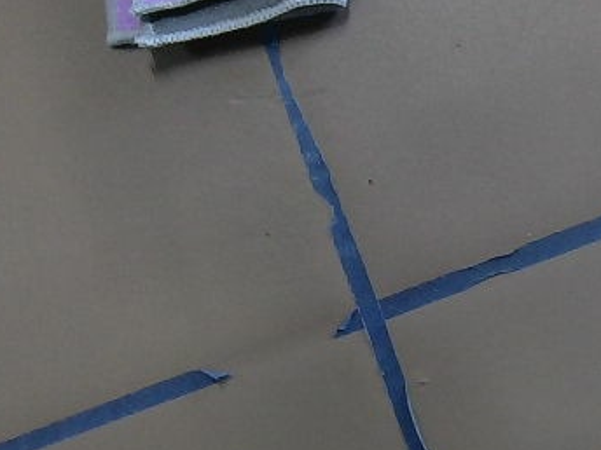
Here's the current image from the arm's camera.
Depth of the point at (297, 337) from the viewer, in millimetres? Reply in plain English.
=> Looking through the camera, the point at (297, 337) is about 377 mm away.
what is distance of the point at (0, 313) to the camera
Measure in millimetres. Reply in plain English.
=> Looking through the camera, the point at (0, 313) is about 417 mm away.
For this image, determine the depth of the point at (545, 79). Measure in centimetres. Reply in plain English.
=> The estimated depth of the point at (545, 79) from the camera is 35.9 cm.
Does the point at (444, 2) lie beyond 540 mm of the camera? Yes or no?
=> No.
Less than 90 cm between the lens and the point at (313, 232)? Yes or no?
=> Yes.
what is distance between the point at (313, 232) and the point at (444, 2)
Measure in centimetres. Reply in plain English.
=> A string stretched from the point at (313, 232) to the point at (444, 2) would measure 12.2 cm.
